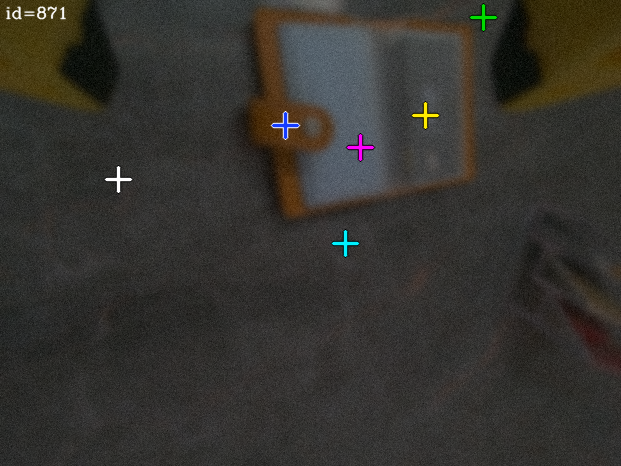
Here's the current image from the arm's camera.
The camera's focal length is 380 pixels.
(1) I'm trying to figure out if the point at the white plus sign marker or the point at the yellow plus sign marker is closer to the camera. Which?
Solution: The point at the white plus sign marker.
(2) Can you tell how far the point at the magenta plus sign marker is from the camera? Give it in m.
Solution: 0.217 metres.
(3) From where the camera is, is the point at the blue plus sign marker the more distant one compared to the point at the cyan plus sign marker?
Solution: No.
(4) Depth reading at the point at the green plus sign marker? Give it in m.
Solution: 0.269 metres.
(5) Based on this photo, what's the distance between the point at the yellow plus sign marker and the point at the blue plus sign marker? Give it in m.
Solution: 0.105 metres.
